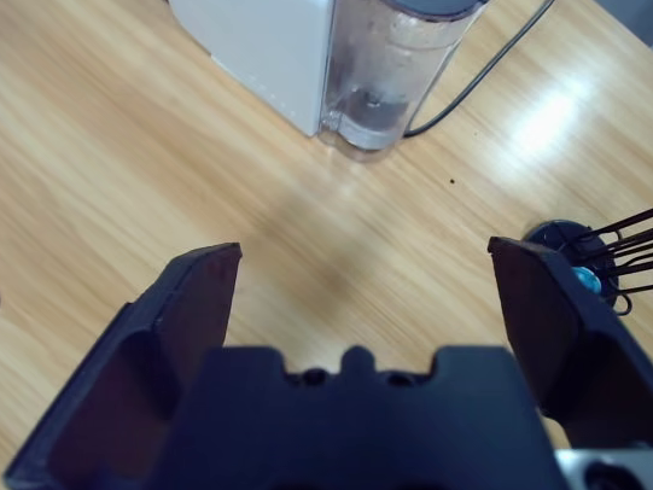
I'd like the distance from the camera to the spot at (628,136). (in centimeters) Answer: approximately 40.3 centimeters
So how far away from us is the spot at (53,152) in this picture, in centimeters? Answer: approximately 32.6 centimeters
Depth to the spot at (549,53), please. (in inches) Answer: approximately 16.6 inches
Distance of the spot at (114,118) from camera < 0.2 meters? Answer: nope
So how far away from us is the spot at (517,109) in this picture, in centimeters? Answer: approximately 39.4 centimeters
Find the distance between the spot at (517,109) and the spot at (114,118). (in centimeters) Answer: approximately 40.8 centimeters
